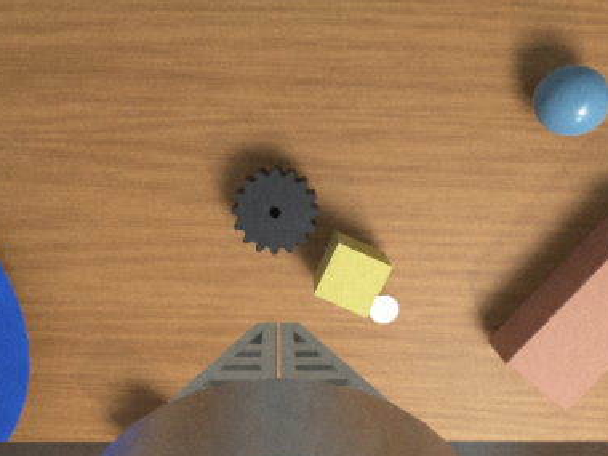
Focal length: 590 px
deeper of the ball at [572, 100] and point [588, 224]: point [588, 224]
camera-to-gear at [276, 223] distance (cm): 35.3
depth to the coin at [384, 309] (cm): 38.6
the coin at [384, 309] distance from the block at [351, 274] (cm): 5.3
